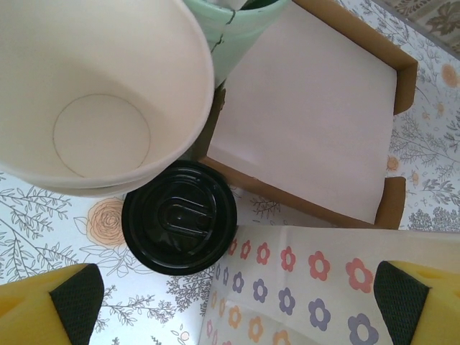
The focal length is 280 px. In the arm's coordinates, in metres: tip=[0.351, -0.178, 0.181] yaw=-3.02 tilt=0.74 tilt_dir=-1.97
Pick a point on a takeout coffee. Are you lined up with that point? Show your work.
Takeout coffee: pixel (180, 216)
Spot straight below the gripper: (162, 245)
Error right in the picture ≈ 0.015 m
Error up in the picture ≈ 0.022 m
Picture right, in the arm's axes = (cos(yaw), sin(yaw)) = (cos(-3.02), sin(-3.02)) = (-0.993, -0.121)
Picture up, in the arm's axes = (-sin(yaw), cos(yaw)) = (0.121, -0.993)
Move = error right × picture right + error up × picture up = 0.015 × (-0.993, -0.121) + 0.022 × (0.121, -0.993) = (-0.012, -0.024) m
Goal = tip + move = (0.351, -0.178) + (-0.012, -0.024) = (0.339, -0.202) m
Length of the move = √((-0.012)² + (-0.024)²) = 0.027 m
Lined up (within 0.02 m)? 0.027 ≥ 0.02, so no
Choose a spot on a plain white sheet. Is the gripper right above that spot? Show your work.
Plain white sheet: pixel (309, 122)
Spot straight below the gripper: (162, 245)
Error right in the picture ≈ 0.131 m
Error up in the picture ≈ 0.111 m
Picture right, in the arm's axes = (cos(yaw), sin(yaw)) = (cos(-3.02), sin(-3.02)) = (-0.993, -0.121)
Picture up, in the arm's axes = (-sin(yaw), cos(yaw)) = (0.121, -0.993)
Move = error right × picture right + error up × picture up = 0.131 × (-0.993, -0.121) + 0.111 × (0.121, -0.993) = (-0.117, -0.126) m
Goal = tip + move = (0.351, -0.178) + (-0.117, -0.126) = (0.234, -0.304) m
Length of the move = √((-0.117)² + (-0.126)²) = 0.172 m
Lined up (within 0.02 m)? 0.172 ≥ 0.02, so no
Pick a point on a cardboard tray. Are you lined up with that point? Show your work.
Cardboard tray: pixel (404, 72)
Spot straight below the gripper: (162, 245)
Error right in the picture ≈ 0.272 m
Error up in the picture ≈ 0.190 m
Picture right, in the arm's axes = (cos(yaw), sin(yaw)) = (cos(-3.02), sin(-3.02)) = (-0.993, -0.121)
Picture up, in the arm's axes = (-sin(yaw), cos(yaw)) = (0.121, -0.993)
Move = error right × picture right + error up × picture up = 0.272 × (-0.993, -0.121) + 0.190 × (0.121, -0.993) = (-0.247, -0.222) m
Goal = tip + move = (0.351, -0.178) + (-0.247, -0.222) = (0.104, -0.400) m
Length of the move = √((-0.247)² + (-0.222)²) = 0.332 m
Lined up (within 0.02 m)? 0.332 ≥ 0.02, so no
